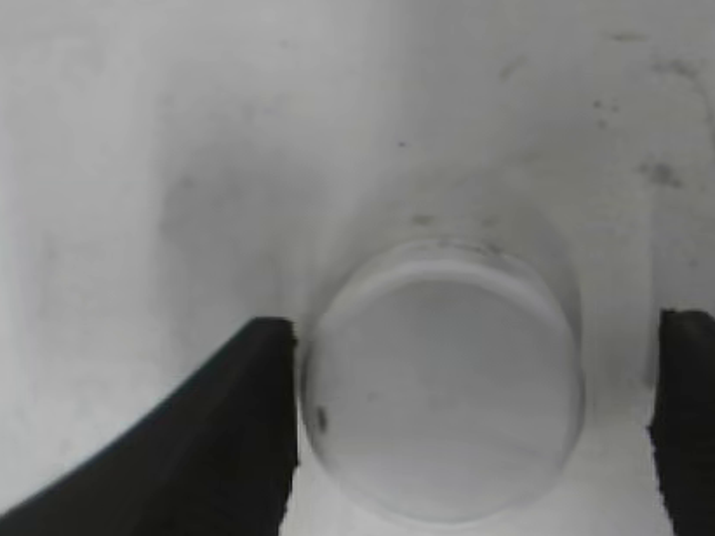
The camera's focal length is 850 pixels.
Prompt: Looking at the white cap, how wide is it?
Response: 4cm

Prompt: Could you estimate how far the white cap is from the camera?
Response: 11cm

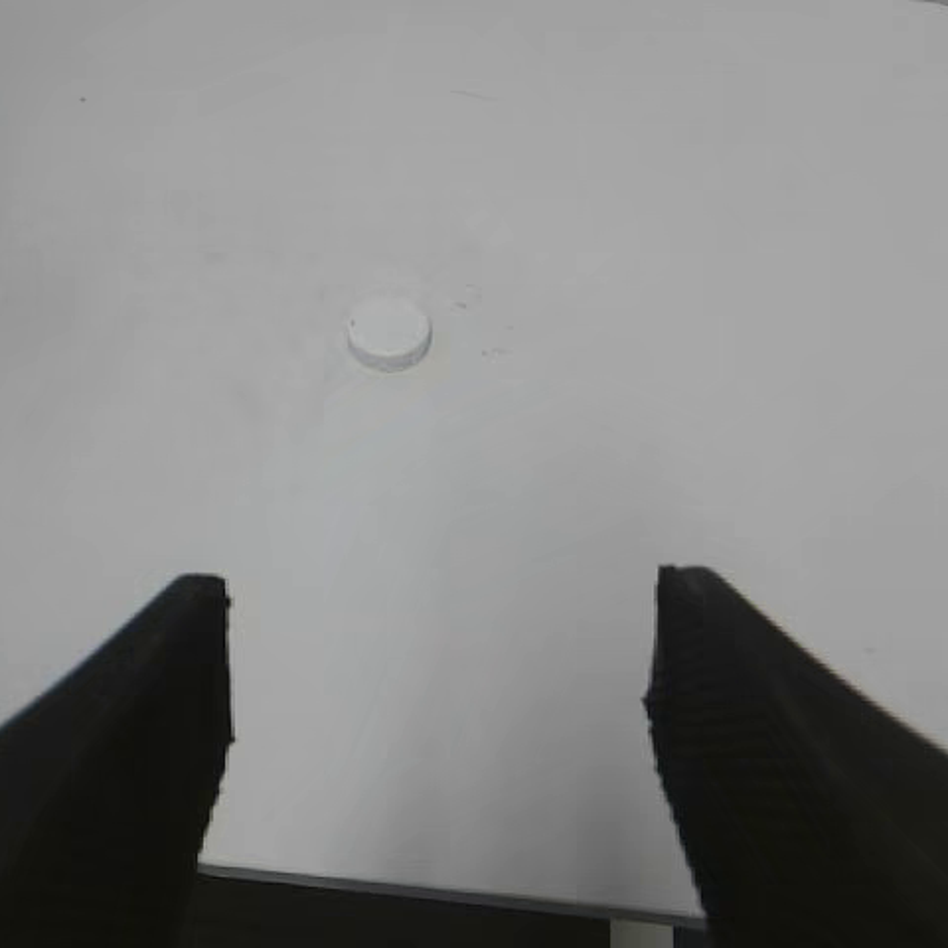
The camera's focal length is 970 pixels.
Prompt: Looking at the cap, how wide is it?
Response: 4cm

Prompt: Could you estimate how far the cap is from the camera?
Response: 46cm

